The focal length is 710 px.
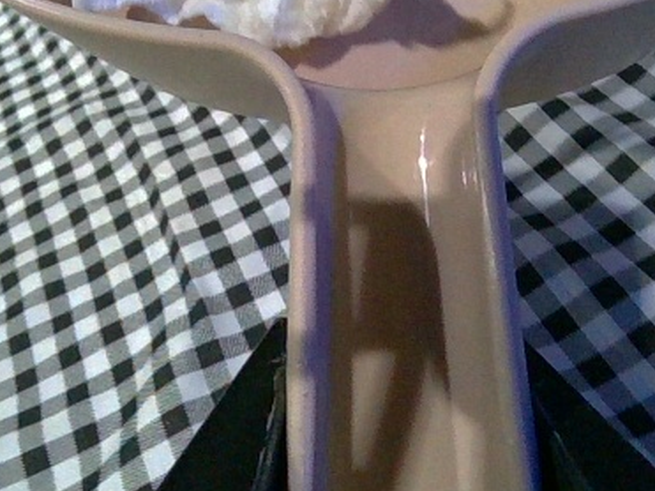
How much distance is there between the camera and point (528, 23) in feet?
0.29

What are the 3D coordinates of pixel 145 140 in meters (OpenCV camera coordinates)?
(-0.094, -0.055, 0.364)

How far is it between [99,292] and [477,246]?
0.855 ft

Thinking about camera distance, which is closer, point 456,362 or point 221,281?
point 456,362

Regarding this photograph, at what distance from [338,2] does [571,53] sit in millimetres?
61

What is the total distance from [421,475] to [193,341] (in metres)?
0.20

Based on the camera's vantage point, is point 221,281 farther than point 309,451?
Yes

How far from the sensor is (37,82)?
1.475ft

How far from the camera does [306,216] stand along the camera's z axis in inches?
3.55

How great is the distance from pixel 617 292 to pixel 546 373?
17.0cm

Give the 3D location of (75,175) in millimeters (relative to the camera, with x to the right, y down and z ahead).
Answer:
(-134, -37, 373)

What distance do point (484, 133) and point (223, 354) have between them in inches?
8.07

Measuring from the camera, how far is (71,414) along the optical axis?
11.21 inches

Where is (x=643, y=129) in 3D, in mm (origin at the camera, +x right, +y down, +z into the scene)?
(128, -47, 280)

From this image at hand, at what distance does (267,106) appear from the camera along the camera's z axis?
115mm

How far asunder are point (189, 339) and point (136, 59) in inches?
7.29

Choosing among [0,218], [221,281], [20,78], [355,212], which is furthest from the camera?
[20,78]

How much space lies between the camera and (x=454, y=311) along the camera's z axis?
0.09 m

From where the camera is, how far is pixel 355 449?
93 mm

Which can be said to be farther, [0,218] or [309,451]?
[0,218]

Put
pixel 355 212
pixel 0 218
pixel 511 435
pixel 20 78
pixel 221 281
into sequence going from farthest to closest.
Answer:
pixel 20 78 → pixel 0 218 → pixel 221 281 → pixel 355 212 → pixel 511 435

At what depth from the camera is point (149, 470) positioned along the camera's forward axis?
0.26 m

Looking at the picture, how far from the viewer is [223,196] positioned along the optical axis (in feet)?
1.06
